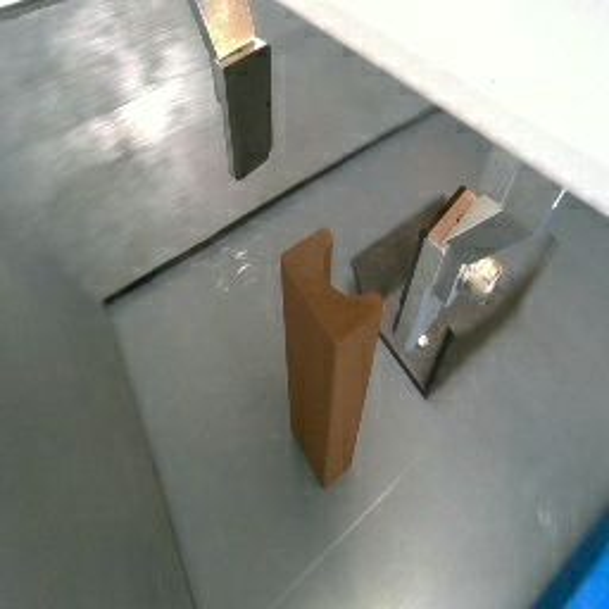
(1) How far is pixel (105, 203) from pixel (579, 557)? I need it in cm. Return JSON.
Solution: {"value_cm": 43.1}
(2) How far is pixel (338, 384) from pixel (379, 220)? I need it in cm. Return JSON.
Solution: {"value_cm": 25.7}
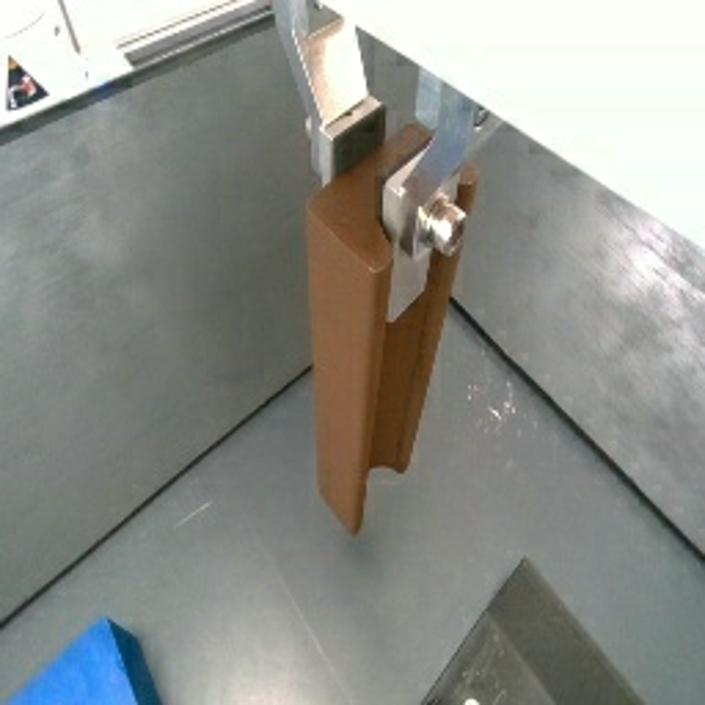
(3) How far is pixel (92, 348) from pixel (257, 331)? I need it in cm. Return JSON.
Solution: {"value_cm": 12.3}
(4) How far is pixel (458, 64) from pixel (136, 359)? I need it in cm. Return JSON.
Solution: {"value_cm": 30.5}
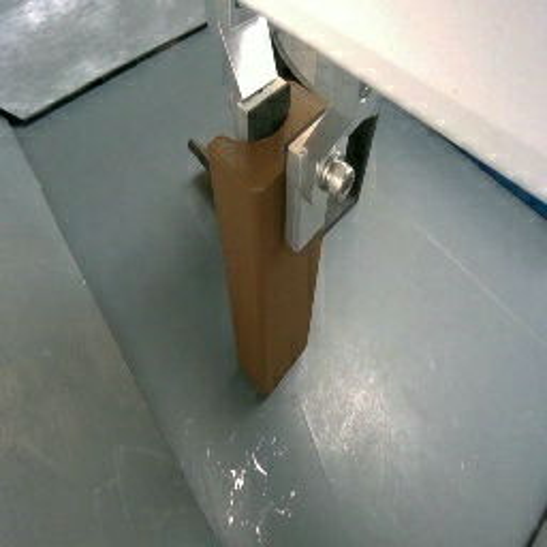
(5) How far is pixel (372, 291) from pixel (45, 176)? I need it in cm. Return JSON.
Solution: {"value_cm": 32.7}
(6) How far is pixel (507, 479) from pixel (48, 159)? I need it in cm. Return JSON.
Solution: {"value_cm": 44.8}
